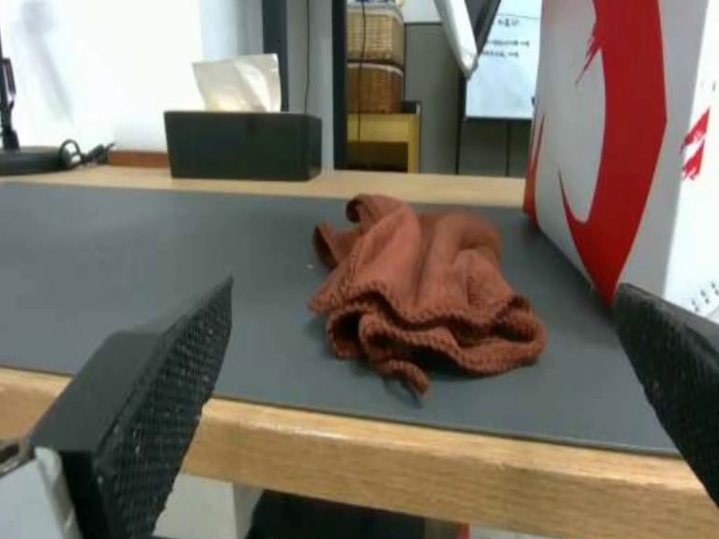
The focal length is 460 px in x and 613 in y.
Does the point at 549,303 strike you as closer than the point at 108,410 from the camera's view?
No

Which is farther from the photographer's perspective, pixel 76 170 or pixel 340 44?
pixel 340 44

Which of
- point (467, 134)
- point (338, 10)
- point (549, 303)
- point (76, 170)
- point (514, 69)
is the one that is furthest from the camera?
point (467, 134)

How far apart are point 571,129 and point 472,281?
0.477 ft

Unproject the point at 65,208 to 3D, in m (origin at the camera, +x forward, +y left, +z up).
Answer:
(0.518, 0.323, 0.050)

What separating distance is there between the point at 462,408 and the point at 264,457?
0.08 metres

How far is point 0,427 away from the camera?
20.9 centimetres

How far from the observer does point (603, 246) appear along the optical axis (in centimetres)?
26.3

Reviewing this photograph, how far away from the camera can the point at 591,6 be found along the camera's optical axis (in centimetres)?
27.5

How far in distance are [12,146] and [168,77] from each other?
0.27 metres

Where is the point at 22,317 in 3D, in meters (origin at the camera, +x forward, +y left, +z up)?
(0.259, 0.184, -0.020)

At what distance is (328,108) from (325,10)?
0.19 m

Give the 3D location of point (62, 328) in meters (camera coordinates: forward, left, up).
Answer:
(0.247, 0.156, -0.023)

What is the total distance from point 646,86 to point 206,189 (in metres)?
0.56

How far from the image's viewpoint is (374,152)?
7.812ft

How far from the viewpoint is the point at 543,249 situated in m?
0.38

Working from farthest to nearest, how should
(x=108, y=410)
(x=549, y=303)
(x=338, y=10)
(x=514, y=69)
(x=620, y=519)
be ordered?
(x=514, y=69) > (x=338, y=10) > (x=549, y=303) > (x=620, y=519) > (x=108, y=410)

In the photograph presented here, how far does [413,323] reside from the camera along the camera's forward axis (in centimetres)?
20.2

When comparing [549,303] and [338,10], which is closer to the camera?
[549,303]

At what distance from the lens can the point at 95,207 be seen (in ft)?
1.74

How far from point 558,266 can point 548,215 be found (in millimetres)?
48

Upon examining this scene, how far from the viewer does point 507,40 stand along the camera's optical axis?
2.08 metres

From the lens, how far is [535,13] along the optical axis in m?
2.05
